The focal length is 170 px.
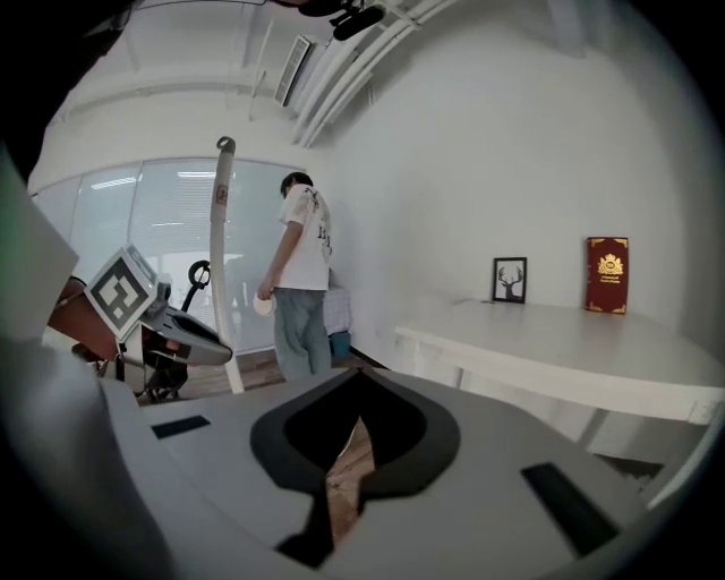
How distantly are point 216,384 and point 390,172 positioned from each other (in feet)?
7.576

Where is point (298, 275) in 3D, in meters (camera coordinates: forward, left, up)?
(0.843, 0.330, 0.048)

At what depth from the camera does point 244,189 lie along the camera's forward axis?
1638 mm

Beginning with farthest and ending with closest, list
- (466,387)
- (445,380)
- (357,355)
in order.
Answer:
(357,355) > (445,380) > (466,387)

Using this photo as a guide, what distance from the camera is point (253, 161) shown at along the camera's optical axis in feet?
5.370

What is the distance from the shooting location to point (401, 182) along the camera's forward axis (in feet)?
3.613

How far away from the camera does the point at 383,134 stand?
118.2 centimetres

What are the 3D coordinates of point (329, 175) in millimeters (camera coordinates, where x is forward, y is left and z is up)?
(2051, 458, 1485)

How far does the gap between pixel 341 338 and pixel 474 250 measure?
57.02 inches

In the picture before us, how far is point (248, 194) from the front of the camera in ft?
5.495

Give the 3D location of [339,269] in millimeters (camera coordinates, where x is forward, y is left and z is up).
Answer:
(1944, 274, 187)

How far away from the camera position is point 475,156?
66.8 cm

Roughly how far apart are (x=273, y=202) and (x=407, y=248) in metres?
1.765

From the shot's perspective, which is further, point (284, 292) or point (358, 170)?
point (358, 170)

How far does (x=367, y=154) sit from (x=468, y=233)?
1.231m

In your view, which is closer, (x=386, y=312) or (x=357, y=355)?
(x=386, y=312)

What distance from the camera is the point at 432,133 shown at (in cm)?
83.4

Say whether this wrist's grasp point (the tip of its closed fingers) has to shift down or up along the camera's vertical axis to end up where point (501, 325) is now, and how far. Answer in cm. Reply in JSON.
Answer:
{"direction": "down", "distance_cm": 5.0}

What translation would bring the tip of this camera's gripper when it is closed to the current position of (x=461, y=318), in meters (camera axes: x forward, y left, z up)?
(0.353, -0.297, -0.046)

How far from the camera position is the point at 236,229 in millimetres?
1647

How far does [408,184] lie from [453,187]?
34.8 cm

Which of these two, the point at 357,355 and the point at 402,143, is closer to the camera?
the point at 402,143

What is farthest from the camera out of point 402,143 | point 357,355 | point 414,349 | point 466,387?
point 357,355

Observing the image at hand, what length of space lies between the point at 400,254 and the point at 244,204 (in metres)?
1.876

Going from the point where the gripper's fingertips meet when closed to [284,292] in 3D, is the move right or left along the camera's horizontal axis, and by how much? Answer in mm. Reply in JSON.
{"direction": "left", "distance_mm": 404}

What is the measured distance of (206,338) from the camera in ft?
0.557

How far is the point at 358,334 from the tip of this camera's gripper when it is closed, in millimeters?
1656
